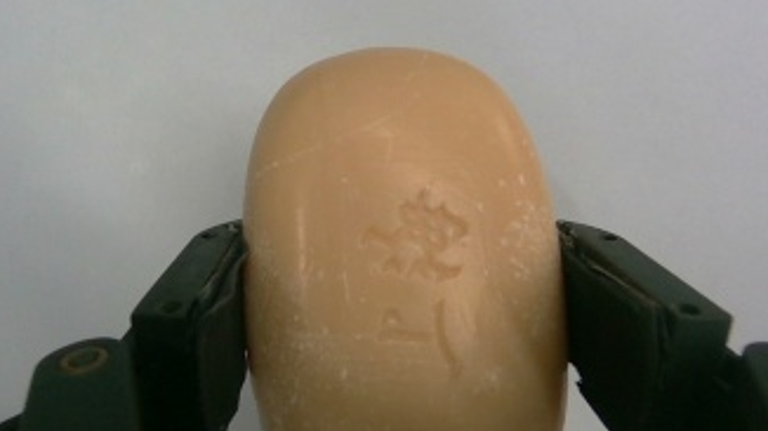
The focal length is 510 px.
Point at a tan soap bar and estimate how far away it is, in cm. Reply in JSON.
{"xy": [406, 323], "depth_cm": 7.6}
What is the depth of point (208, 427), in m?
0.071
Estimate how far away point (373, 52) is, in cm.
9.6
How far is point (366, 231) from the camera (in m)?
0.079
